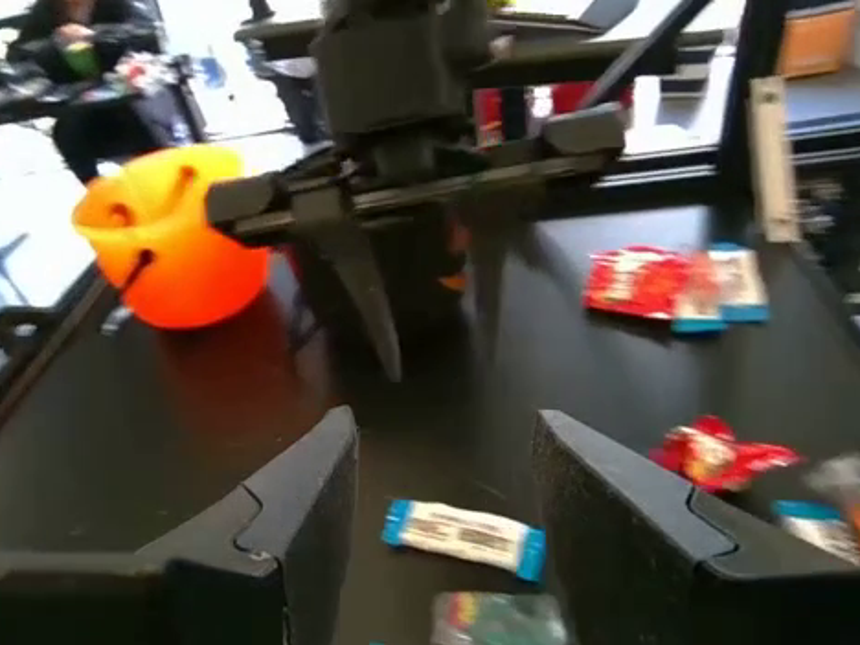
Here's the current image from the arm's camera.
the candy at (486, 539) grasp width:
3 centimeters.
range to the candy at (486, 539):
36 centimeters.
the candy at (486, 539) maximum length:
10 centimeters.
